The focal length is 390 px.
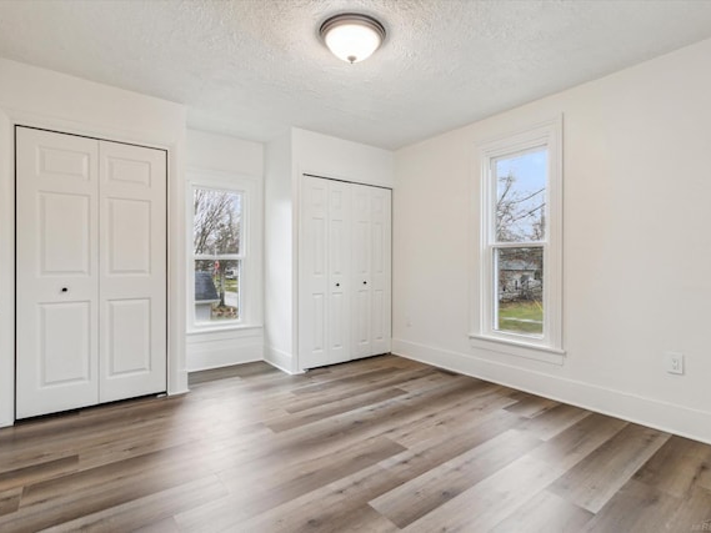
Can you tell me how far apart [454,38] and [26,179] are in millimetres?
3218

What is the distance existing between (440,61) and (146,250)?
2830mm

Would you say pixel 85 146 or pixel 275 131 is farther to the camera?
pixel 275 131

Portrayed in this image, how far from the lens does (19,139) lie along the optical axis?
2904 mm

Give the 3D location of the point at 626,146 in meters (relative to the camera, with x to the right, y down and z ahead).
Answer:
(2.06, -0.91, 2.89)

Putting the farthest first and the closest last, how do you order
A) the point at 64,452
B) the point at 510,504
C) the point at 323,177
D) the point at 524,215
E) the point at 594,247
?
the point at 323,177 > the point at 524,215 > the point at 594,247 > the point at 64,452 > the point at 510,504

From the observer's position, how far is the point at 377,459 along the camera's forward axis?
234 cm

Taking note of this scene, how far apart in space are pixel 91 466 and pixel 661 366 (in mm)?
3778

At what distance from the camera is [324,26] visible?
2.35m

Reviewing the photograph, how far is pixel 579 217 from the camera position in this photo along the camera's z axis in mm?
3174

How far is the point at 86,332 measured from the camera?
3.14 meters

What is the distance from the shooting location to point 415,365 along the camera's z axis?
14.7 ft

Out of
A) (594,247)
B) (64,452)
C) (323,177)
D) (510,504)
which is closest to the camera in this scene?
(510,504)

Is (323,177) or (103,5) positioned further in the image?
(323,177)

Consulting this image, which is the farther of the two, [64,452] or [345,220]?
[345,220]

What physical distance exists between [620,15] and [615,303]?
6.45ft

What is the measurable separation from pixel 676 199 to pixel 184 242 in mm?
3898

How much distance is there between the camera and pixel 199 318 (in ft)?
14.4

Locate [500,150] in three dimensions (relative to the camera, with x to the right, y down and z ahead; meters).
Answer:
(1.42, -1.14, 3.75)

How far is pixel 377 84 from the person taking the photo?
10.3 ft

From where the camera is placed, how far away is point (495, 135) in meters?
3.77

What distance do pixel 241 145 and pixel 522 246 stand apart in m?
3.28

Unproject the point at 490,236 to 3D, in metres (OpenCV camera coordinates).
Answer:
(1.37, -0.31, 3.90)
